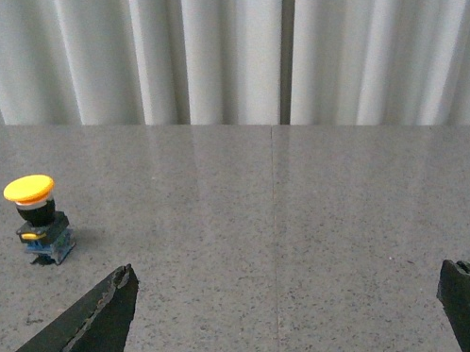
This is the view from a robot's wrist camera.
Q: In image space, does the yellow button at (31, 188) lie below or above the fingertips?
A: above
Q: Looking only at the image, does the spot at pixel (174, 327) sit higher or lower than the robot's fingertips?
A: lower
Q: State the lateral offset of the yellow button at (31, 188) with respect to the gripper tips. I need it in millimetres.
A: left 194 mm
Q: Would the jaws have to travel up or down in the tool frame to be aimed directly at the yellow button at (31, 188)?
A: down
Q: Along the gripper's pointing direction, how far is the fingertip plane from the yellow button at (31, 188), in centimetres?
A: 20.3 cm
